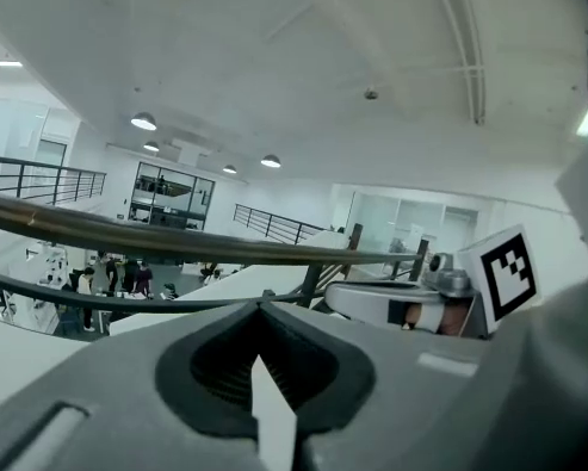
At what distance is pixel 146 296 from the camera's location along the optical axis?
3889mm

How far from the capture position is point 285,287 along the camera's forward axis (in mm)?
3043

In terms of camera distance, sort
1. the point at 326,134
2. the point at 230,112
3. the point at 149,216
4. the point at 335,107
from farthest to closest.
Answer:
the point at 149,216 > the point at 326,134 > the point at 230,112 > the point at 335,107

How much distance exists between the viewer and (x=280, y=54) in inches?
87.24

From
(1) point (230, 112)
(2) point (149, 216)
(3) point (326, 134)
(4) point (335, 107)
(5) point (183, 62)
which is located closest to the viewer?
(5) point (183, 62)

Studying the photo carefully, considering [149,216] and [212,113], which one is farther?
[149,216]

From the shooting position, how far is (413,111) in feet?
9.652

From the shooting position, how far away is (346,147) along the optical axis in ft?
14.066

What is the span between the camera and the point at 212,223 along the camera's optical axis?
718.8 cm

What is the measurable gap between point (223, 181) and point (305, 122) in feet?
14.396

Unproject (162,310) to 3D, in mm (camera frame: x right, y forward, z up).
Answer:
(-380, 437, -238)

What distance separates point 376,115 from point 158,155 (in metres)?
7.204

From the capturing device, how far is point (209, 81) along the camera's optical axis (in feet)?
9.296

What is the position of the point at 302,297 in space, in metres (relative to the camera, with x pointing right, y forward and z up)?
(0.044, 0.855, -0.295)

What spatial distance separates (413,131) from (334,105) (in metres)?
1.782

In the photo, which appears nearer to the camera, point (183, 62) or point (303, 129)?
point (183, 62)

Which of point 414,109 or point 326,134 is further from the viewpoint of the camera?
point 326,134

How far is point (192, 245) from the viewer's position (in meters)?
0.431

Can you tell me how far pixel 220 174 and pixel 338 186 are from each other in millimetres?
4652

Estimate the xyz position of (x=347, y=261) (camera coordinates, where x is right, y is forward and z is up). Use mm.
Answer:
(299, 1013, -147)

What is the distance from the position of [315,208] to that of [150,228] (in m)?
5.216

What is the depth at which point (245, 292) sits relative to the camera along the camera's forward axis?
98.02 inches

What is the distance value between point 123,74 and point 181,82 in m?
1.499
